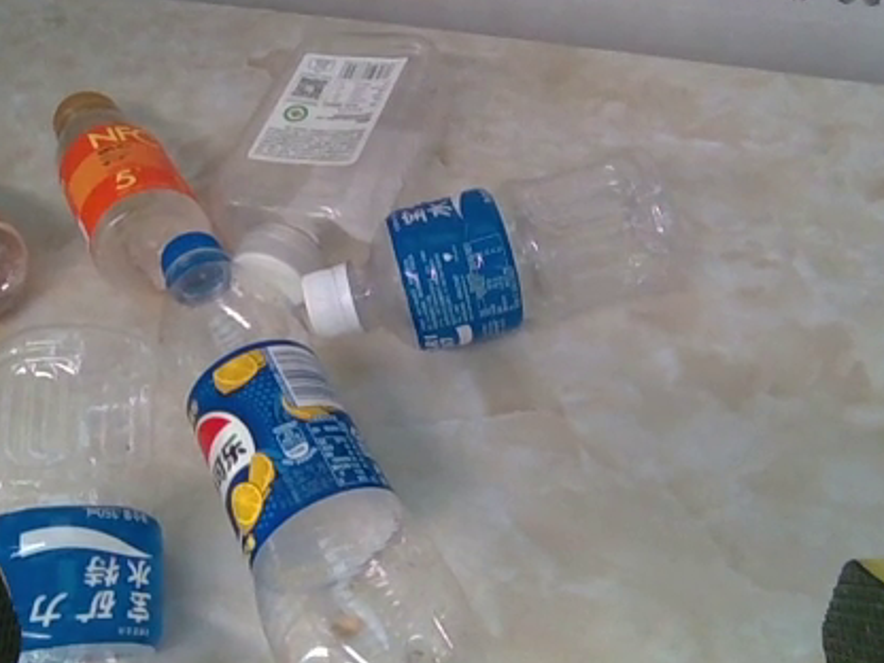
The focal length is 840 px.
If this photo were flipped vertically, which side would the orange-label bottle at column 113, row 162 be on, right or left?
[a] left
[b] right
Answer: a
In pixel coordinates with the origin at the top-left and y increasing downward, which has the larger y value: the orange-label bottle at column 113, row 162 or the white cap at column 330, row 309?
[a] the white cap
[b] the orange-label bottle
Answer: a
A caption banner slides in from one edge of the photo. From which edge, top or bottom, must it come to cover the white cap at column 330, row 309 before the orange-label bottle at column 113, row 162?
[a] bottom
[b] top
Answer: a
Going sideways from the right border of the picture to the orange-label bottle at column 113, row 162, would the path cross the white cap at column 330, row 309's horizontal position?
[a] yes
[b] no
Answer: a
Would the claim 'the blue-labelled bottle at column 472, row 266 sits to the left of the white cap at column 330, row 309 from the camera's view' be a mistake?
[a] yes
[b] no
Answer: a
